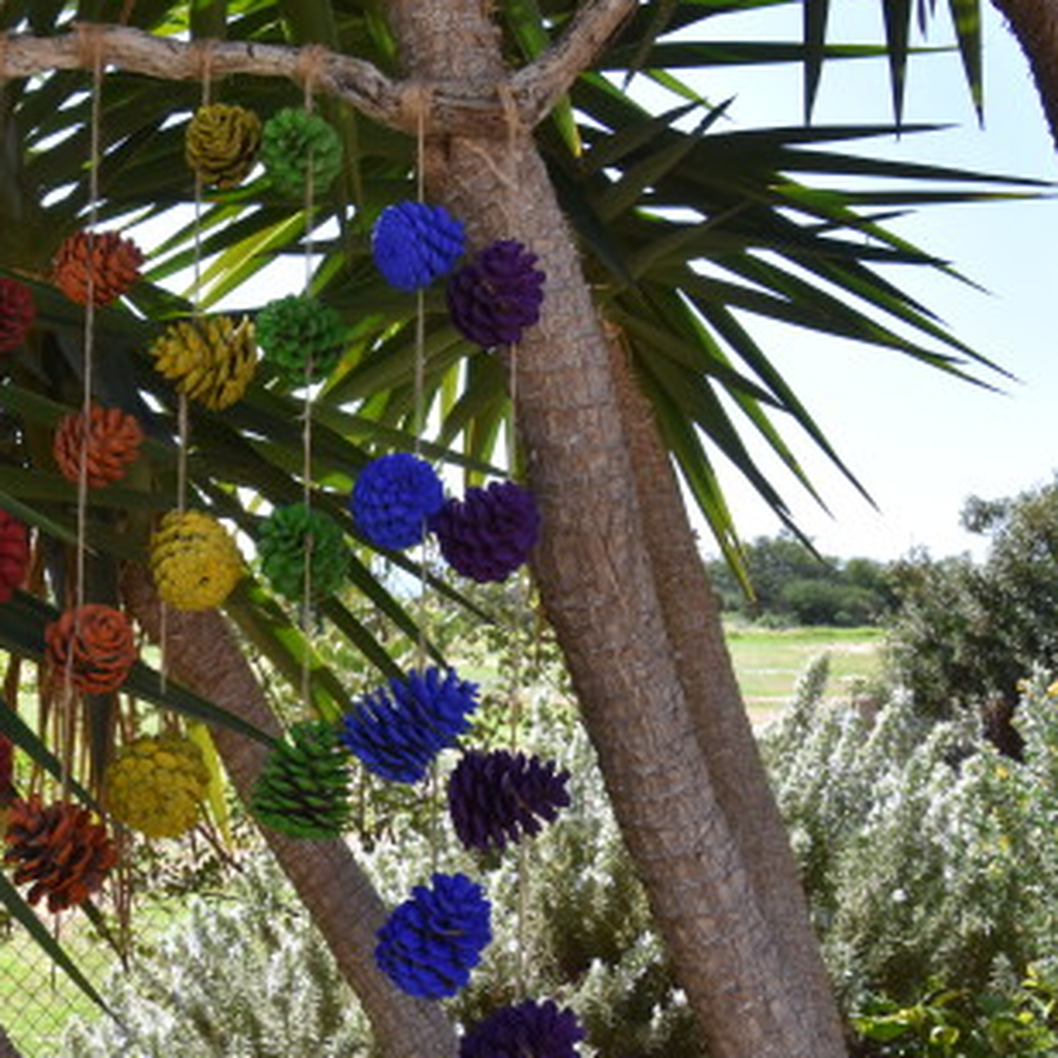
- Report the point-to-point distance between the green painted pine cone @ x=304, y=784 and the orange painted pine cone @ x=56, y=850.
- about 0.15 meters
- Let me know whether the green painted pine cone @ x=304, y=784 is farther from the camera than 2 meters.
- no
- Using depth, how far is the yellow painted pine cone @ x=207, y=358 from the surface at x=589, y=626?
- about 0.30 meters
- what is distance between the surface at x=729, y=932 and the surface at x=568, y=455
- about 0.33 meters
- Work out how far the orange painted pine cone @ x=56, y=850 is from the camera's viewpoint.
- about 1.46 meters
- Checking: how far is the yellow painted pine cone @ x=207, y=358 from my camera right now?
- about 1.56 meters
- Find the distance between the surface at x=568, y=455 and the camera.
- about 1.61 meters
